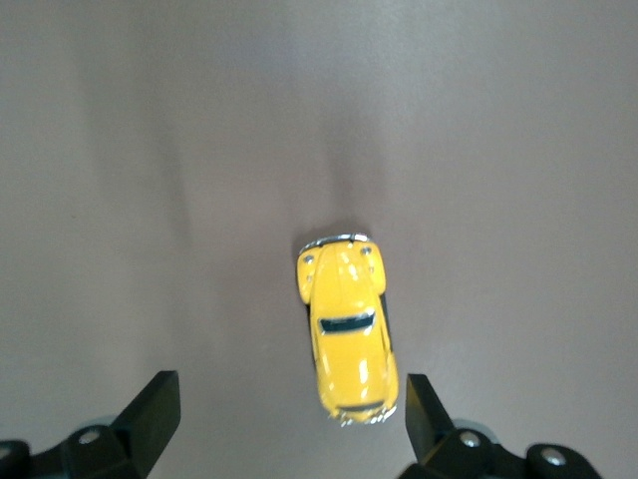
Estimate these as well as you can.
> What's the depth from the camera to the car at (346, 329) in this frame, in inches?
7.6
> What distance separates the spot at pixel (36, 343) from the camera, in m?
0.237
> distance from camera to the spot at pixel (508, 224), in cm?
21.6
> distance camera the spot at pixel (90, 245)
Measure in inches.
8.8
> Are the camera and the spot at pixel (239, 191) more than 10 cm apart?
yes
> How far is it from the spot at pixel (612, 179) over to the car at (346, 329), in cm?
16.7
